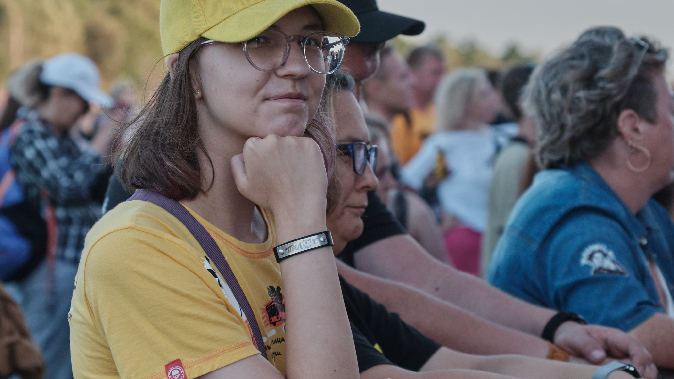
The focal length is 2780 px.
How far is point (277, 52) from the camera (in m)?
3.06
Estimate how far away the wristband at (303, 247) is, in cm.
299.0
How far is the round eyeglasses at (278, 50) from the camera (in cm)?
309.0
